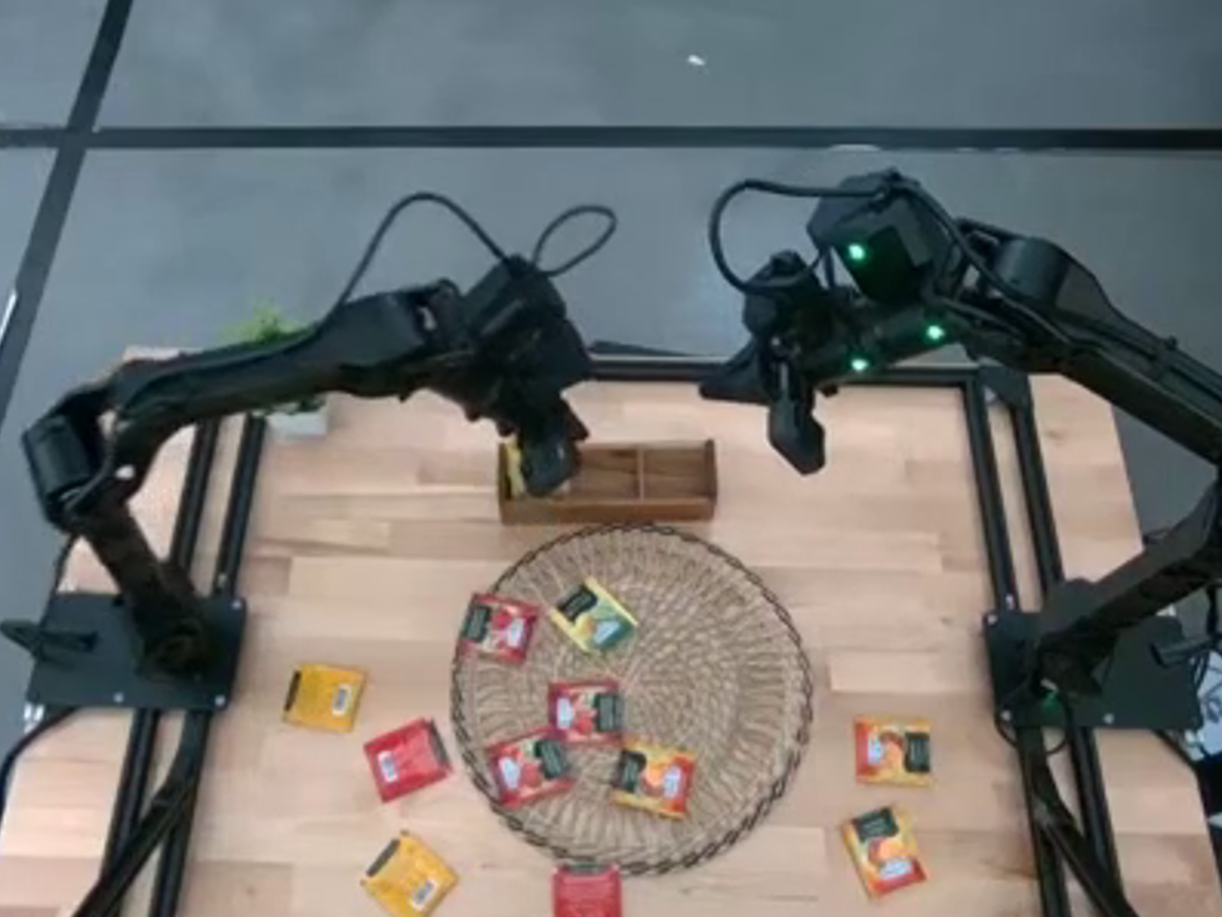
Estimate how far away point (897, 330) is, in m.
0.677
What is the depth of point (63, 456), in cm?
69.2
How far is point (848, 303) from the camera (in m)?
0.701
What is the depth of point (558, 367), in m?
0.838
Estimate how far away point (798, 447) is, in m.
0.690
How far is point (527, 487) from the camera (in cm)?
85.4
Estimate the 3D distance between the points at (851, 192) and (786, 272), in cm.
6.9
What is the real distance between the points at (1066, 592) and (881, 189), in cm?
47.1
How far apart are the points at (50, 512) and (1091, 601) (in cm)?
85.9
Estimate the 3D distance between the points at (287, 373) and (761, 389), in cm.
34.7
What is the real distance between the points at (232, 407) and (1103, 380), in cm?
60.0
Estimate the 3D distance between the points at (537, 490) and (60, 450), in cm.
36.7
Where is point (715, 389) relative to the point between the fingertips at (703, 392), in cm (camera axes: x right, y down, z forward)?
0.8, 0.0, -2.0
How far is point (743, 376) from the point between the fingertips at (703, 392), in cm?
4.9
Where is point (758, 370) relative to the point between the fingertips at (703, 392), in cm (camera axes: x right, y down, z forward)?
3.4, -0.6, -6.8
